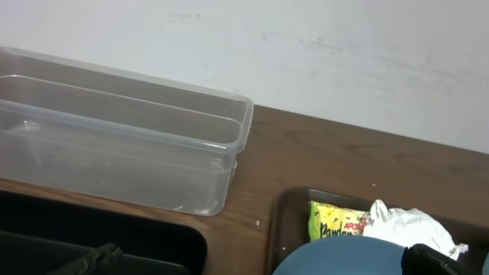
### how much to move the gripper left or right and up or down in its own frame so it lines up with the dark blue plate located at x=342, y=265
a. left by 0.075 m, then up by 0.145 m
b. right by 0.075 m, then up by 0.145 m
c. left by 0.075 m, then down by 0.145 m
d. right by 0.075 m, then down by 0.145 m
d

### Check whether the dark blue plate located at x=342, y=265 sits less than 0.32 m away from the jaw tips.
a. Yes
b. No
a

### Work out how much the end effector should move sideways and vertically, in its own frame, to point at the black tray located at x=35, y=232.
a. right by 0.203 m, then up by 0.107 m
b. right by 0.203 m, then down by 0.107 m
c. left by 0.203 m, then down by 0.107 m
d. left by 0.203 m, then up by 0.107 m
c

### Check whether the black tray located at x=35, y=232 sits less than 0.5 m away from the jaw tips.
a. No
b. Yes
b

